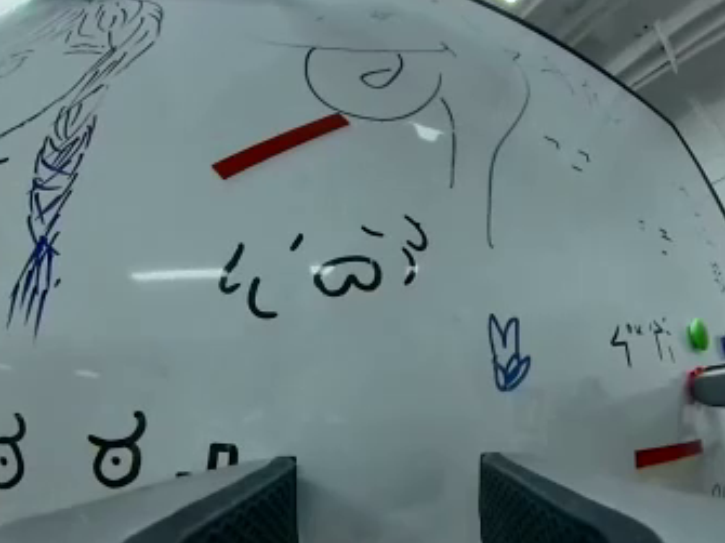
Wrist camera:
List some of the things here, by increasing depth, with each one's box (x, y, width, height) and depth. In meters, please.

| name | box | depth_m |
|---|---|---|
| red magnetic strip | [212, 115, 136, 65] | 0.138 |
| red magnetic strip | [634, 441, 69, 28] | 0.159 |

